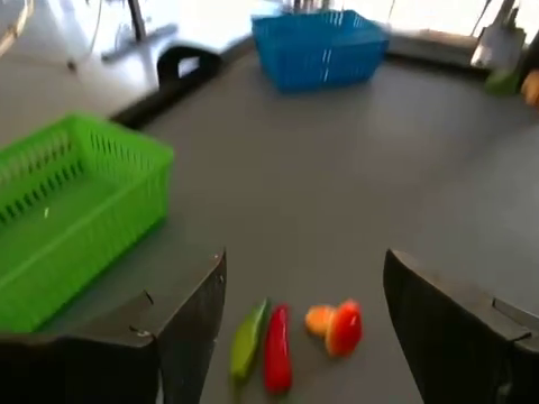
To push the green basket at (17,229) off the nearer of the photo's left and right edges, which side of it do I poke, left or right?
1. right
2. left
1
Would nudging the camera rightward bring the green basket at (17,229) closer to the middle of the view?
1. no
2. yes
1
